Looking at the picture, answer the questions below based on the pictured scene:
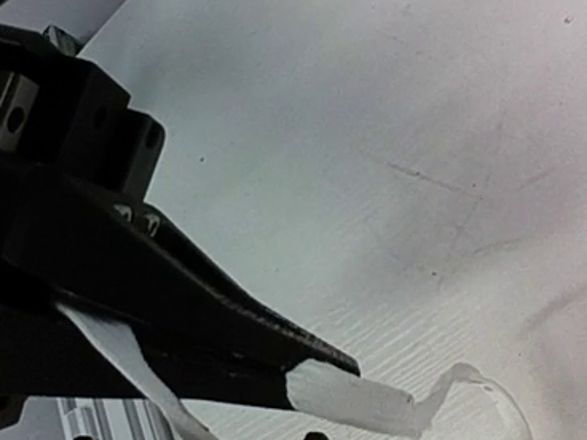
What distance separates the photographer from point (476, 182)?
268 mm

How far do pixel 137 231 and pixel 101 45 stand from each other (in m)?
0.463

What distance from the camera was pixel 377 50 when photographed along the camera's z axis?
0.321 meters

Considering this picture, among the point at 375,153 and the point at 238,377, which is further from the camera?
the point at 375,153

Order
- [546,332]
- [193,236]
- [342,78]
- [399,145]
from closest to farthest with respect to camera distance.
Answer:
[546,332], [399,145], [342,78], [193,236]

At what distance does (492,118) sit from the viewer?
270mm

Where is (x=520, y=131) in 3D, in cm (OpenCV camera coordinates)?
(11.6, -4.2, 26.0)

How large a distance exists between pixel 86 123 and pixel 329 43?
0.790ft

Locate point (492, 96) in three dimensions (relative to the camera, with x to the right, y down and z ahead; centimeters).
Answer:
(10.6, -6.2, 27.3)

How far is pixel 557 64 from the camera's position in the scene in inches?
10.06

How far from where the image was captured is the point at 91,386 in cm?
10.1

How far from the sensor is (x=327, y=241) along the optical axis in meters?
0.307

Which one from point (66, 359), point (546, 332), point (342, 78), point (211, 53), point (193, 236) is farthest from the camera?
point (211, 53)

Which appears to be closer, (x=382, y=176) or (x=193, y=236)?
(x=382, y=176)

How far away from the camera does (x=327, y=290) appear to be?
29.9 cm

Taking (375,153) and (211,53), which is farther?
(211,53)

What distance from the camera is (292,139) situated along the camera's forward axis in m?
0.339

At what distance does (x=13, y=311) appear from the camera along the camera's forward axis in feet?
0.316

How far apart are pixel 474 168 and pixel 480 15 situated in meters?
0.091

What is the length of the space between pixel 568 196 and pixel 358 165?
119mm

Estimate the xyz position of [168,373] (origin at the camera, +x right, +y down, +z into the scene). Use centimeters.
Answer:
(-2.4, 3.1, 10.4)

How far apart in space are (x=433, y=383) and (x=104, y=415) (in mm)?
224

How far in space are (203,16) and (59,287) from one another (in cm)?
36.9
